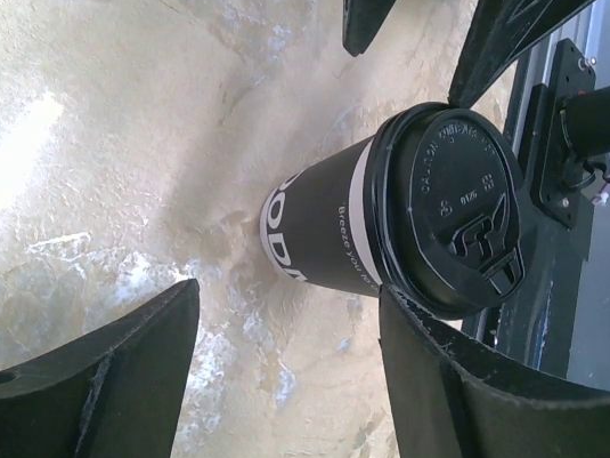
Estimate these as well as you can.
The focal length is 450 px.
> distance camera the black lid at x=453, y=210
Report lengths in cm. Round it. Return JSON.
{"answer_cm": 16}
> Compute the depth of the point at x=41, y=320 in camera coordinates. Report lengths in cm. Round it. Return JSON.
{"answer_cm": 19}
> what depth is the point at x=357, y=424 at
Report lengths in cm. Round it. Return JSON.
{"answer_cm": 28}
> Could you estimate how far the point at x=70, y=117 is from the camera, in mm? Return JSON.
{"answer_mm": 203}
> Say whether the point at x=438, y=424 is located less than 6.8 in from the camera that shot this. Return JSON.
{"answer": true}
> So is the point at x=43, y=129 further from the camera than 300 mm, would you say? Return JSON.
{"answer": false}
